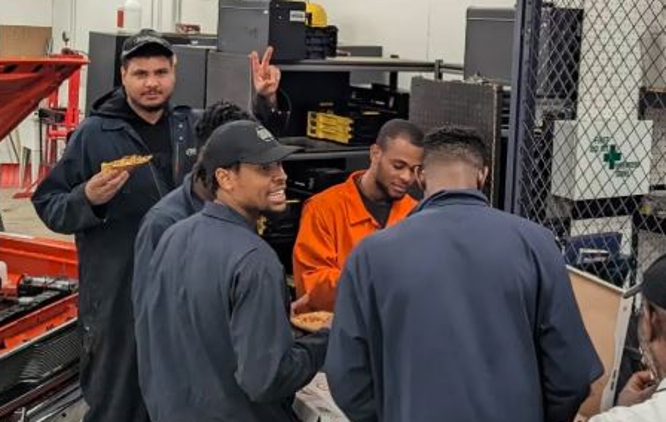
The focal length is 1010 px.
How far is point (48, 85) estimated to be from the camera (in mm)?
4405

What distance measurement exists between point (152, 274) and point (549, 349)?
118cm

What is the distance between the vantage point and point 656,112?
457 centimetres

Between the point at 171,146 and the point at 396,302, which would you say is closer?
the point at 396,302

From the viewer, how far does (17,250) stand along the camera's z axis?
17.2ft

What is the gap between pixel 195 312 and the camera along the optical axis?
2786mm

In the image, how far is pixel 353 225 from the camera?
420 centimetres

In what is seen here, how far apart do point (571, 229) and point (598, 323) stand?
1.10 meters

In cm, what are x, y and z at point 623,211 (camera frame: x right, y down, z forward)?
(126, 0, 431)

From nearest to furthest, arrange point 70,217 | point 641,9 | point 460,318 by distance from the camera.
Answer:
point 460,318 → point 70,217 → point 641,9

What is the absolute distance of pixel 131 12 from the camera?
31.5 feet

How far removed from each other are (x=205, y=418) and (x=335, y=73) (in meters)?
3.40

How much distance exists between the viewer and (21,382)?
4068 mm

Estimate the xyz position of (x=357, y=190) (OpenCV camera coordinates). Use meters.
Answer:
(0.10, -0.08, 4.22)

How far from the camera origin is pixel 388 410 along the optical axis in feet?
8.23

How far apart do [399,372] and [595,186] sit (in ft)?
6.24

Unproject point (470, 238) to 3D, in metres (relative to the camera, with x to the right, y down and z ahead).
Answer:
(0.34, 0.07, 2.48)

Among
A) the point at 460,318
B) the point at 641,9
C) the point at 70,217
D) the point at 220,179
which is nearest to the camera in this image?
the point at 460,318

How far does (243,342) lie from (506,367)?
28.3 inches

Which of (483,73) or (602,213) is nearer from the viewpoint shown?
(602,213)

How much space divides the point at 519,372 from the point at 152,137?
6.94 feet

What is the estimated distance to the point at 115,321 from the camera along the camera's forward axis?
3773 mm

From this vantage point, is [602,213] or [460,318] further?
[602,213]
